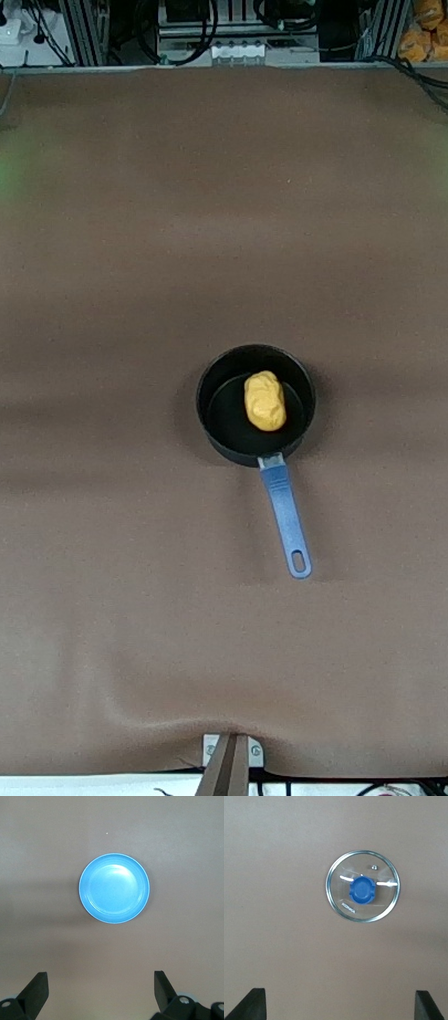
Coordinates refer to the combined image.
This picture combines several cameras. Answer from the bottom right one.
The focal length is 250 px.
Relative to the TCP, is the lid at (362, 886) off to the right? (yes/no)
yes
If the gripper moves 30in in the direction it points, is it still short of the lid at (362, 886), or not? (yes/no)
no
